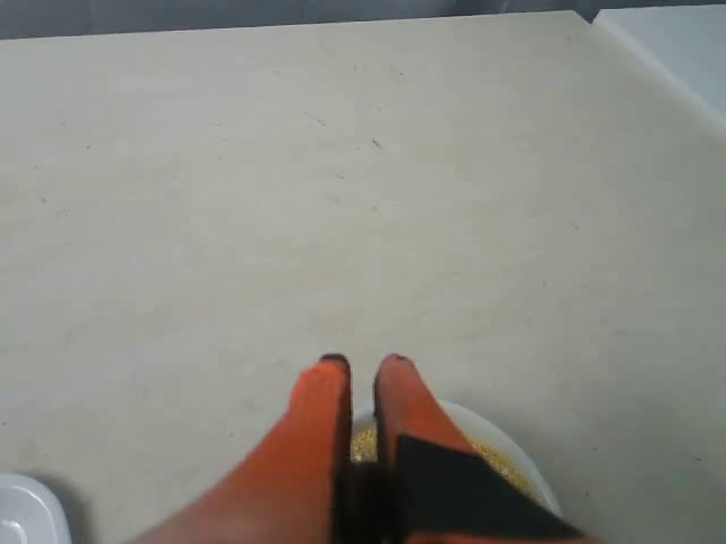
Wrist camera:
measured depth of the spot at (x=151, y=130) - 41.7 cm
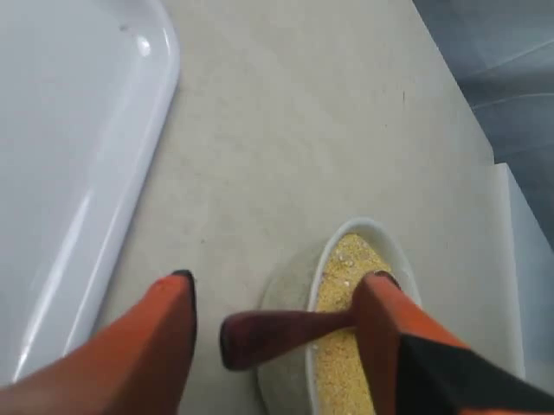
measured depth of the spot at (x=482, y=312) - 56.0 cm
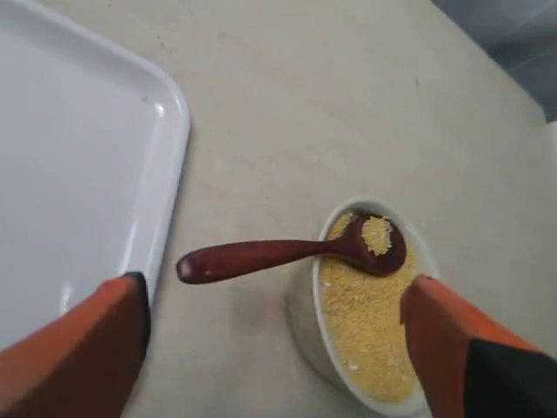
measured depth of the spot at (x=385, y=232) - 28.7 cm
